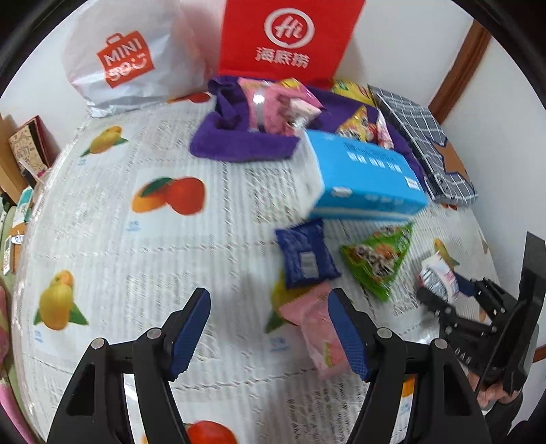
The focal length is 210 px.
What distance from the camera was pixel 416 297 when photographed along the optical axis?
0.638 feet

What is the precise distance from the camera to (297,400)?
132 mm

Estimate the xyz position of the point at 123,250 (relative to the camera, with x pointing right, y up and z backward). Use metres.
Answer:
(-0.136, -0.013, -0.162)

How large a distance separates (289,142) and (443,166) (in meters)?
0.42

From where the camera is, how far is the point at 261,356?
0.473ft

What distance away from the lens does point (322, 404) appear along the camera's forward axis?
0.433 feet

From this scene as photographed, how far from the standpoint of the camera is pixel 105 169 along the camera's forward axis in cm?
20.0

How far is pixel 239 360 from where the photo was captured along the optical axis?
0.460 feet

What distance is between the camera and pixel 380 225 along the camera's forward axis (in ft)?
0.77

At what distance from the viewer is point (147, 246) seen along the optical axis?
0.556 ft

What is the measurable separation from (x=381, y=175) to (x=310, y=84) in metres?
0.28

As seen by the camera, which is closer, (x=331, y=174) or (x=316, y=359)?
(x=316, y=359)

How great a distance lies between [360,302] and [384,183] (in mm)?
122

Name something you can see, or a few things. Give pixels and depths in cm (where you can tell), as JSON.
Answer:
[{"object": "green triangular packet", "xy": [381, 260], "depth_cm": 17.5}, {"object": "pink packet", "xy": [316, 328], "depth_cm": 14.0}, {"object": "blue tissue box", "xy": [365, 178], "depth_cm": 18.3}, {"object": "dark blue packet", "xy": [305, 258], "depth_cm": 17.8}, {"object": "red paper bag", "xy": [285, 38]}, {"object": "grey checked cloth", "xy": [427, 143], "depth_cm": 37.2}]

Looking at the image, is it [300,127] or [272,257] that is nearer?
[272,257]

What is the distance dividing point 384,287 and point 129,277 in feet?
0.78

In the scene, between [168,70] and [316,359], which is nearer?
[316,359]

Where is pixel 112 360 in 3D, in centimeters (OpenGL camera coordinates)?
(-6.3, -5.0, -5.6)
